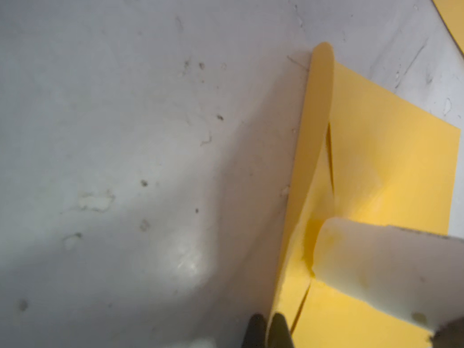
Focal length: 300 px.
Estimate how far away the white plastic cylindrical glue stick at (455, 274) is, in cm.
7.1
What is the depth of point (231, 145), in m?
0.092
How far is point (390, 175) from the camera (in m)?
0.136
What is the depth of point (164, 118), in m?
0.081
